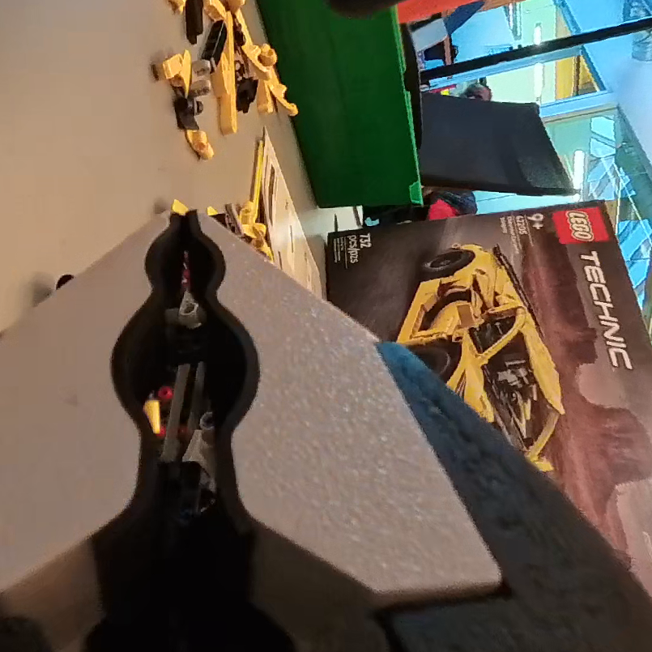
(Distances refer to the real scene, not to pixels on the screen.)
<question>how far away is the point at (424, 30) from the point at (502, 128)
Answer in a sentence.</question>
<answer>The distance from the point at (502, 128) to the point at (424, 30) is 237.3 cm.</answer>
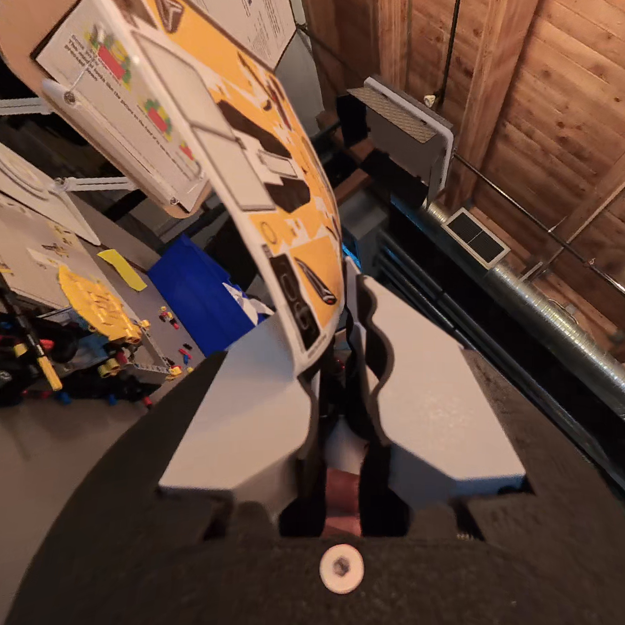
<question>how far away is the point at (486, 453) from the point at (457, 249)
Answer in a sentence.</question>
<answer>The distance from the point at (457, 249) to the point at (486, 453) is 412.5 cm.</answer>
